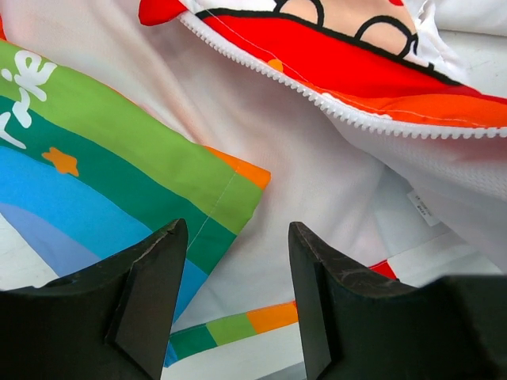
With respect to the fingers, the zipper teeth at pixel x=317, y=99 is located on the right.
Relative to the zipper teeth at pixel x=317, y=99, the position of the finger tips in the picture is lower.
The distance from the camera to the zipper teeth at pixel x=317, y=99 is 0.143 m.
